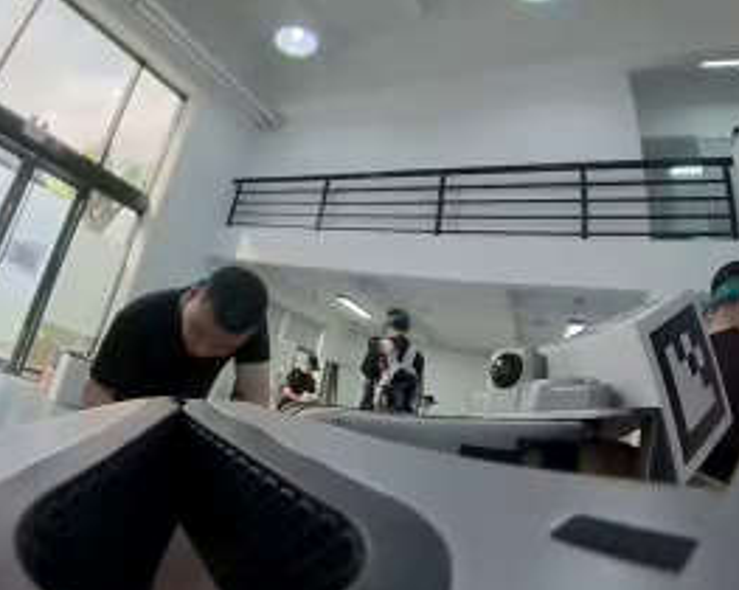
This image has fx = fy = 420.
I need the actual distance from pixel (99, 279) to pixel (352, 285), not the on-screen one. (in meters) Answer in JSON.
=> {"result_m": 3.181}
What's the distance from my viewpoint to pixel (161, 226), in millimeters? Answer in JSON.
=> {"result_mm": 4835}
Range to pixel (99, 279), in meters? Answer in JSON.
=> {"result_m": 4.287}
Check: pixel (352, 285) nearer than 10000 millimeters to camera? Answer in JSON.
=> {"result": true}
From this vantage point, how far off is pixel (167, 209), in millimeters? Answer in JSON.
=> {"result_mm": 4876}
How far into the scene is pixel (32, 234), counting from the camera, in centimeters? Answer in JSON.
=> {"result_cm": 339.3}
